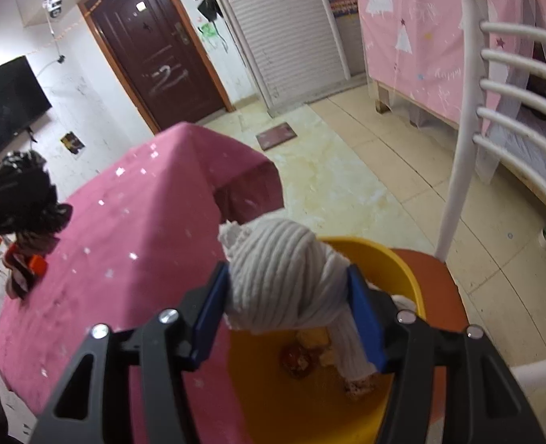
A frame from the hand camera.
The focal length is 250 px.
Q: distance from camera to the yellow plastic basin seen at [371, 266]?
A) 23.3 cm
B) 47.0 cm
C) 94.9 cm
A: A)
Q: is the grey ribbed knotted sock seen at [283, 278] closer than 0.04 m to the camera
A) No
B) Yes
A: A)
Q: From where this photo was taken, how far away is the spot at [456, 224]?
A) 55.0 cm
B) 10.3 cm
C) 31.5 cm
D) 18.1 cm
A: C)
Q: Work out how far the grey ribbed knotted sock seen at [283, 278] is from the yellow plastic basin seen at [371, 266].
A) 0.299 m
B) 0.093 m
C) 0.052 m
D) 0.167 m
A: D)
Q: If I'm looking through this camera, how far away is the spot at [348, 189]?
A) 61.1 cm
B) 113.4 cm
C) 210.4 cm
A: B)
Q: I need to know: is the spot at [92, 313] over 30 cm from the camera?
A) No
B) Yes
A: A)
